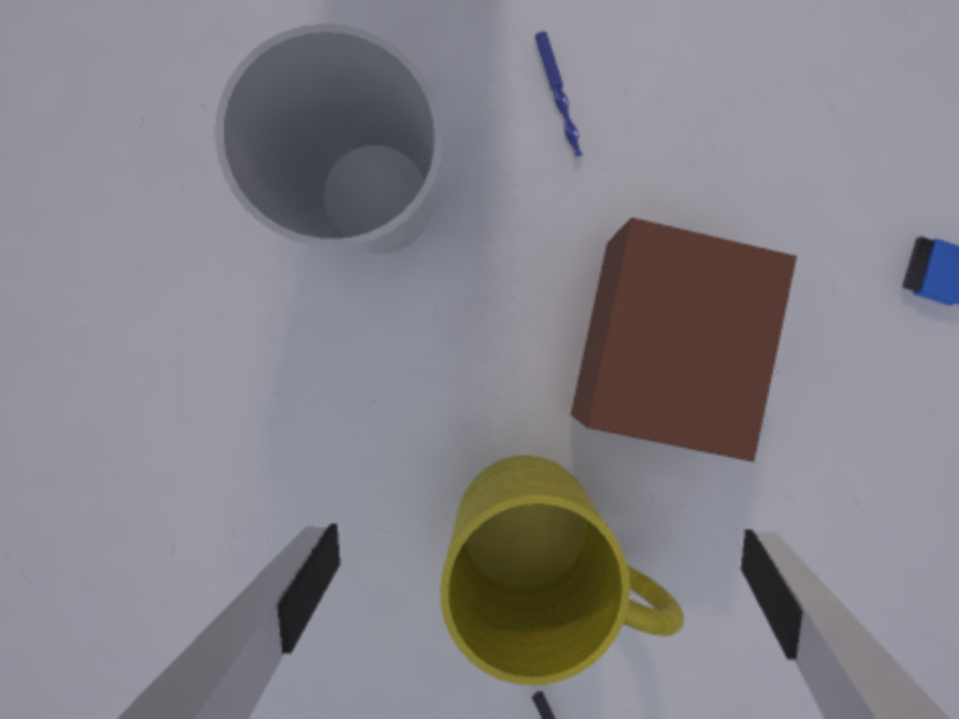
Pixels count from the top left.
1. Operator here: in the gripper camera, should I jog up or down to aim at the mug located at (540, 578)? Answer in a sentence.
Pointing the TCP at the mug located at (540, 578) means moving it in the image down.
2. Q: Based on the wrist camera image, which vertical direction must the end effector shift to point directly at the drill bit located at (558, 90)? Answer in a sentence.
Judging by the wrist camera, the tool tip reaches alignment with the drill bit located at (558, 90) by moving up.
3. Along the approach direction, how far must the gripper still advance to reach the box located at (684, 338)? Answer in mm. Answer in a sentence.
The approach depth from the fingertips to the box is about 144 millimetres.
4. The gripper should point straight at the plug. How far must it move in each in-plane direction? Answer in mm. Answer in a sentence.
To aim the arm at the plug, jog it 210 millimetres right and 32 millimetres up.
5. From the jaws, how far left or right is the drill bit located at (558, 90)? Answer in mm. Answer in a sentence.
The sideways correction needed to align the end effector with the drill bit located at (558, 90) is 7 millimetres right.
